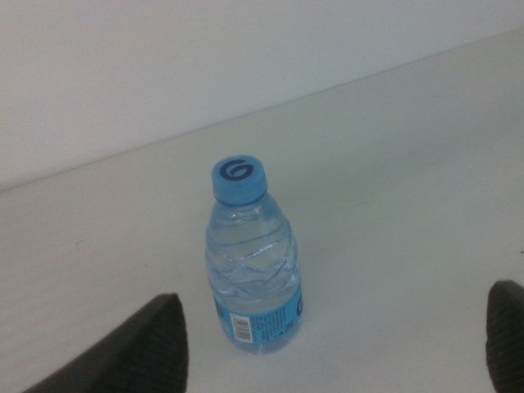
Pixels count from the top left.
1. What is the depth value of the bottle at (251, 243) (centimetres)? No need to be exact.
31
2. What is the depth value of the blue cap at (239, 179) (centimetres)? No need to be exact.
29
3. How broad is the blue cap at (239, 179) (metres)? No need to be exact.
0.03
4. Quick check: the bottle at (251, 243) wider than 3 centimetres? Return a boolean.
True
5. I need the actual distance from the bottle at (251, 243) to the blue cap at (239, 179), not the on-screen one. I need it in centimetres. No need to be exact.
4
